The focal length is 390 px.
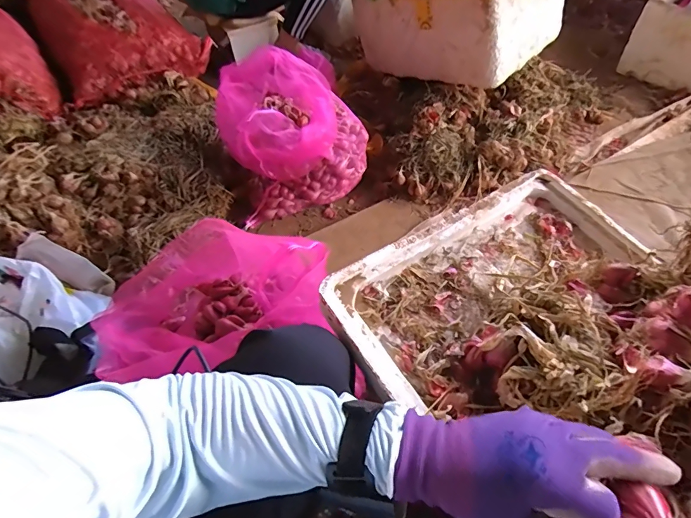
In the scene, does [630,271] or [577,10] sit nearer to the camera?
[630,271]

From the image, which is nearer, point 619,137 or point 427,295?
point 427,295

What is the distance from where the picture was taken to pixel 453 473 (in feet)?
0.839

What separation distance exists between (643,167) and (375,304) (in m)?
1.099

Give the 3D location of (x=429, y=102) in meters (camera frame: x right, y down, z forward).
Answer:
(0.268, -0.492, 1.226)

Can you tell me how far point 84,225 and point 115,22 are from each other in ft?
2.315

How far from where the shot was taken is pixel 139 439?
282mm

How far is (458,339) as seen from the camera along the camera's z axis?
0.464 m

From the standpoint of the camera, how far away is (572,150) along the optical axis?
1.177 m

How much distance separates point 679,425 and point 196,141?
115.9 centimetres

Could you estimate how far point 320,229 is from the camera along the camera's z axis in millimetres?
1094

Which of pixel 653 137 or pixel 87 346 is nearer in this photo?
pixel 87 346

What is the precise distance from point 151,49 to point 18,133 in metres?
0.425

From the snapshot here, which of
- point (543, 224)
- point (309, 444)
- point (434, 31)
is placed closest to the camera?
point (309, 444)

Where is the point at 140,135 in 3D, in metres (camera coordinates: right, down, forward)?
(-0.550, -0.335, 1.108)

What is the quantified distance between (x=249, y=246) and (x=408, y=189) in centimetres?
59.2

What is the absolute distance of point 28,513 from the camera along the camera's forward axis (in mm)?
224

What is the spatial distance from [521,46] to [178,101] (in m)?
1.043

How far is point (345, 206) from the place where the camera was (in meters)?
1.127

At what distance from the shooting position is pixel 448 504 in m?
0.265

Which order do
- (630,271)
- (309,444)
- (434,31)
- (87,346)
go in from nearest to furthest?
1. (309,444)
2. (630,271)
3. (87,346)
4. (434,31)

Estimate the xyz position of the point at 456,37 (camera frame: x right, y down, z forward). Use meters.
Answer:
(0.342, -0.675, 1.179)

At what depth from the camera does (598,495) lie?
8.86 inches
